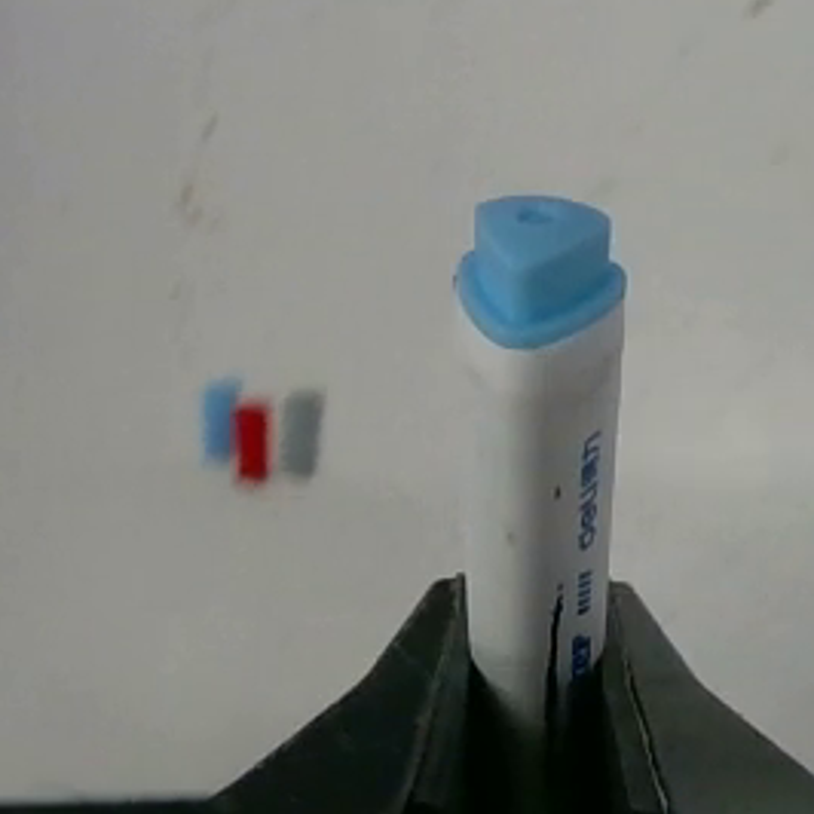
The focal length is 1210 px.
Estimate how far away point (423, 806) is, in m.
0.081
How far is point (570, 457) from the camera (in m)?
0.106
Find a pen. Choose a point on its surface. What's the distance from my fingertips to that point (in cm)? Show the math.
Where the fingertips would meet: at (536, 562), depth ≈ 14.9 cm
Pen: at (540, 289), depth ≈ 9.7 cm
Ahead = object depth - fingertip depth = 9.7 - 14.9 = -5.2 cm
Right of the fingertips ≈ 0.1 cm
Down from the fingertips ≈ -2.8 cm
Straight-line distance = √(ahead² + right² + down²) = √((-5.2)² + 0.1² + (-2.8)²) = 5.9 cm
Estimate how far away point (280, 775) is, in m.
0.086
